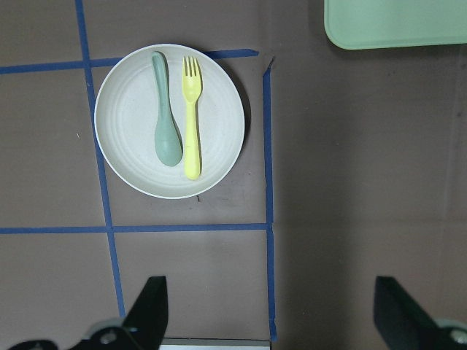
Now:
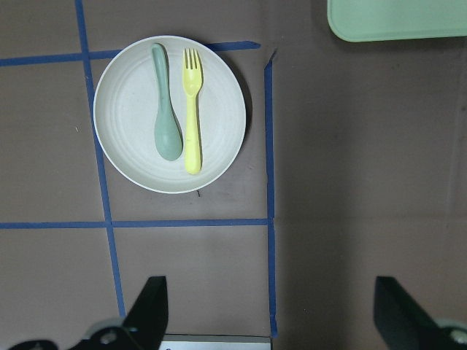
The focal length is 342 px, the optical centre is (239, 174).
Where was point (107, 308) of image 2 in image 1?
[108, 312]
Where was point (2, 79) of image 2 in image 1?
[4, 87]
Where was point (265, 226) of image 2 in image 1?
[265, 231]
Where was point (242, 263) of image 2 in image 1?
[242, 267]
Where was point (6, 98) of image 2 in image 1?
[9, 105]
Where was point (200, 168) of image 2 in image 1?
[199, 174]
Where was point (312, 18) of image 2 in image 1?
[310, 26]
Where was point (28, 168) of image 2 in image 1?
[29, 174]
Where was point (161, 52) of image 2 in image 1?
[161, 60]
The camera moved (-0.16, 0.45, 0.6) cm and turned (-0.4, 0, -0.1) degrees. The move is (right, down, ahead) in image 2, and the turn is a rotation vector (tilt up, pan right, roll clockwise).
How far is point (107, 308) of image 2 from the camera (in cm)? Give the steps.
Match in image 1: (108, 312)
Lens distortion: small
With the camera's turn undone = (108, 312) rotated by (0.4, 0, 0.1) degrees = (108, 309)
Disparity in x = 108 − 107 = 1 px, too small to triangulate
Depth by eye ≈ 54.7 cm
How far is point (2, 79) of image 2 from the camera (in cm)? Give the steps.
Match in image 1: (4, 87)
Lens distortion: small
With the camera's turn undone = (4, 87) rotated by (0.4, 0, 0.1) degrees = (4, 84)
Disparity in y = 84 − 79 = 5 px, too small to triangulate
Depth by eye ≈ 47.2 cm
